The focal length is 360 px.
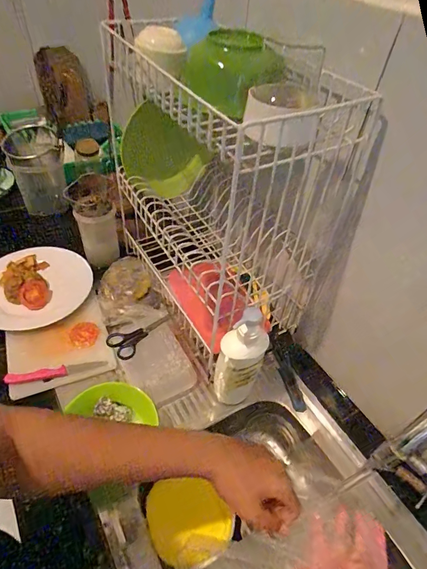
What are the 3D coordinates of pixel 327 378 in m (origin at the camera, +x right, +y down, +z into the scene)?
(0.237, 0.195, 0.751)

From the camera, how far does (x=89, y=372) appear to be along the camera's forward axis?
2.314 ft

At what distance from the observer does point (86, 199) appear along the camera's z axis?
0.83 m

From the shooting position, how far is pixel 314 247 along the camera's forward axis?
61.5cm

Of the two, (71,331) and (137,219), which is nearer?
(71,331)

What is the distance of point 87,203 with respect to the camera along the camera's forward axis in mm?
826

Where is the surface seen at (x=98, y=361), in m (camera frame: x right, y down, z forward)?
(-0.227, 0.151, 0.711)

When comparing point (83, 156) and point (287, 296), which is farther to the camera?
point (83, 156)

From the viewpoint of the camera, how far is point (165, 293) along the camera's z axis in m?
0.78

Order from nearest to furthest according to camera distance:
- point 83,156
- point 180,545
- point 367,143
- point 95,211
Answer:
point 367,143
point 180,545
point 95,211
point 83,156

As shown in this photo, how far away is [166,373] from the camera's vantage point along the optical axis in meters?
0.67

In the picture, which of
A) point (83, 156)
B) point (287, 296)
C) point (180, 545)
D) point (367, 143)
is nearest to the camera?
point (367, 143)

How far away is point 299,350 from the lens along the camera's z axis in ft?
2.50

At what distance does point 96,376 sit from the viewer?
70.9 centimetres

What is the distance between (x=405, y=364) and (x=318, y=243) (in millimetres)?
328

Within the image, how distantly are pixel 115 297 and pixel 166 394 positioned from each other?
244 millimetres

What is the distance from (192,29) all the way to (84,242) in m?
0.49

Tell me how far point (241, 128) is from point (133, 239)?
575 mm

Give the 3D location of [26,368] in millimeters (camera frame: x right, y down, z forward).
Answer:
(-372, 166, 718)

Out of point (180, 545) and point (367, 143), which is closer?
point (367, 143)

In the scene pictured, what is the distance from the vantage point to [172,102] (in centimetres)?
47.8

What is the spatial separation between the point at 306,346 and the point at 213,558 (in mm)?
412

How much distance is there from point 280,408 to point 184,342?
0.741ft
